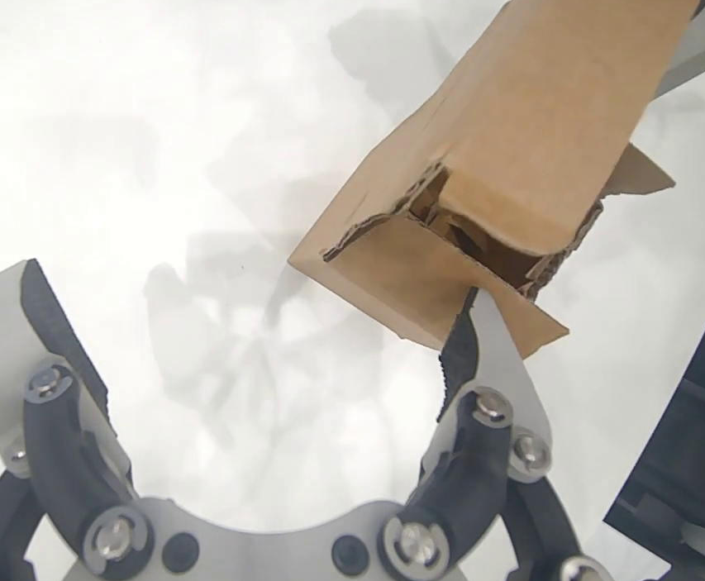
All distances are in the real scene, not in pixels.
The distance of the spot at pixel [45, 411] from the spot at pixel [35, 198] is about 162 mm.
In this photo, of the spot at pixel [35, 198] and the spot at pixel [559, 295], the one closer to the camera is the spot at pixel [35, 198].
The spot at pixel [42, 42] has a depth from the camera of 168 mm.
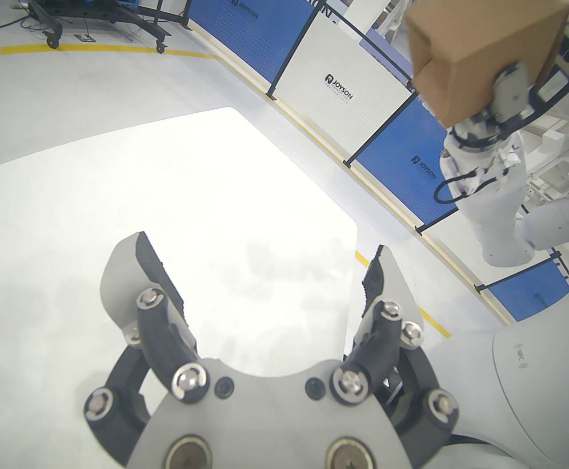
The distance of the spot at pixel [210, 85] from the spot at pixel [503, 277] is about 4600 mm.
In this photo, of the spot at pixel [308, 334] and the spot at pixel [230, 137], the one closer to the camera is the spot at pixel [308, 334].
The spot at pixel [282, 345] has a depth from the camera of 339 mm.
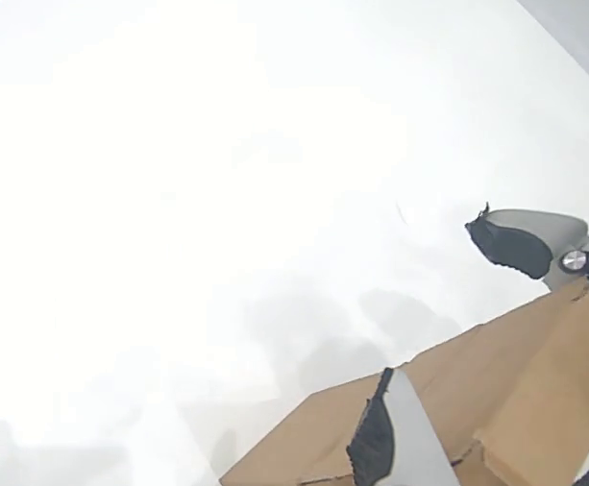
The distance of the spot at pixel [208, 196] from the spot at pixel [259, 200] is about 36 mm.
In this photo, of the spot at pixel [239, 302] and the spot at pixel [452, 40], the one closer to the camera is the spot at pixel [239, 302].
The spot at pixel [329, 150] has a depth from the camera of 375 mm.
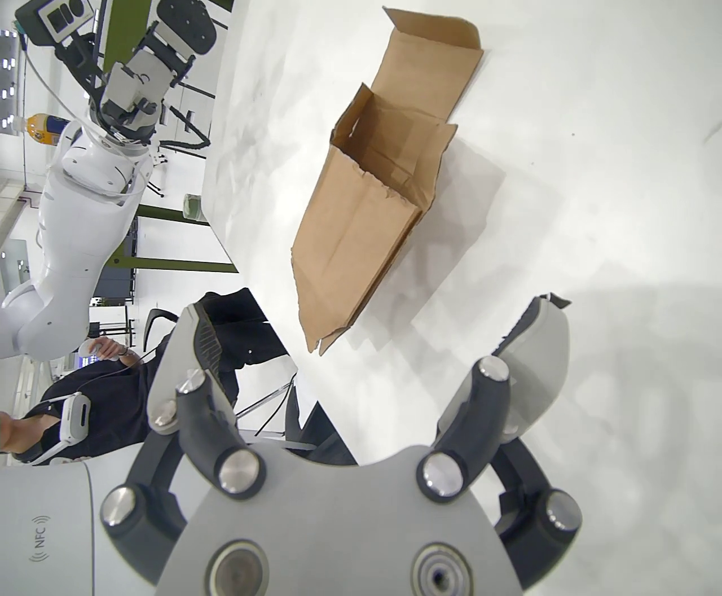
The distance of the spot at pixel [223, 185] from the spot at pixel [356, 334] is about 404 mm.
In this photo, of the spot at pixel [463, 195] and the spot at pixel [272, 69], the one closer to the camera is the spot at pixel [463, 195].
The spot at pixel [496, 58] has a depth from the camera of 142 mm.
